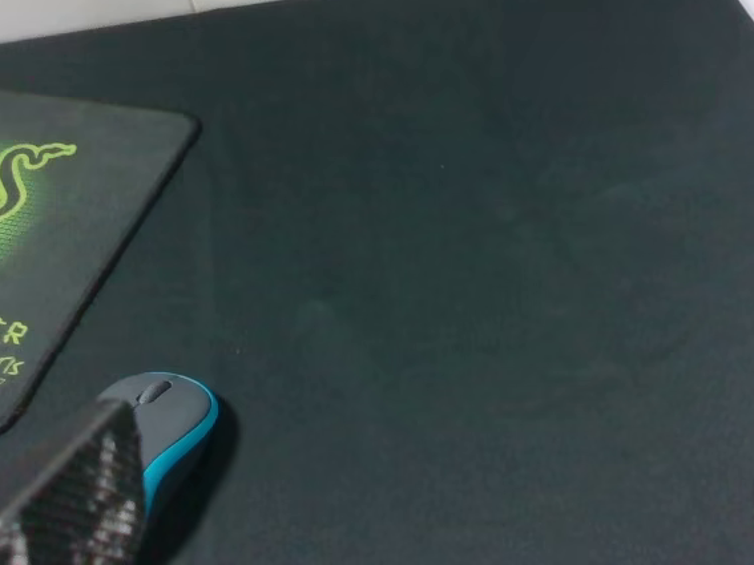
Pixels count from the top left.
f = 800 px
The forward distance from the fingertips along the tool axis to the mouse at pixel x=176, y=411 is 9 in.
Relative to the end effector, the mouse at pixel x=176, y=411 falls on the left.
